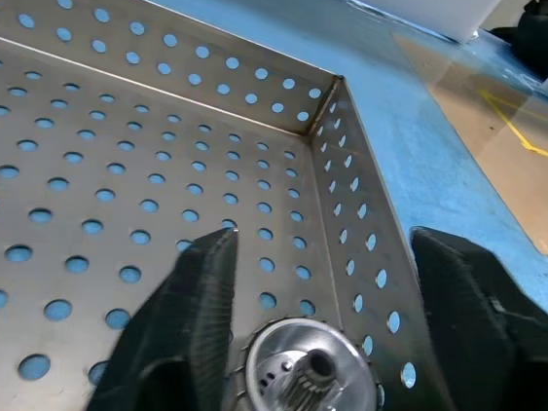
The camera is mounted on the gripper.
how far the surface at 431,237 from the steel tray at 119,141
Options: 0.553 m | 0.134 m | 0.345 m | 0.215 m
0.134 m
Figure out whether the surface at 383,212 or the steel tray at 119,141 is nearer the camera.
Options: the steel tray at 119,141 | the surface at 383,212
the surface at 383,212
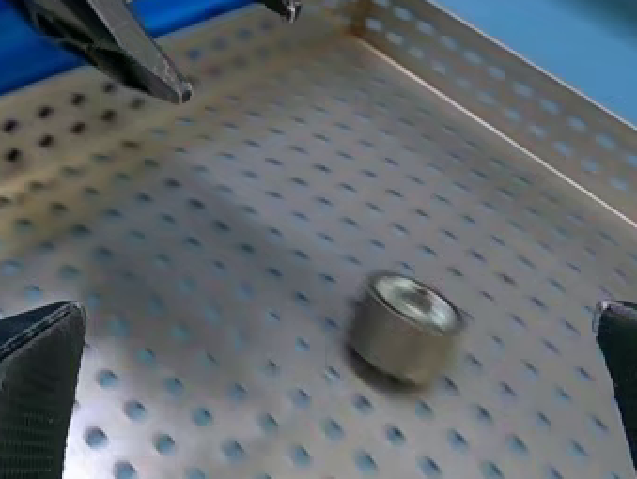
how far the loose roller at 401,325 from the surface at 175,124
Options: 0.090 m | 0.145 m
0.145 m
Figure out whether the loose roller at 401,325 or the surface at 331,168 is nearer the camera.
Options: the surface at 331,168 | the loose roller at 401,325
the loose roller at 401,325
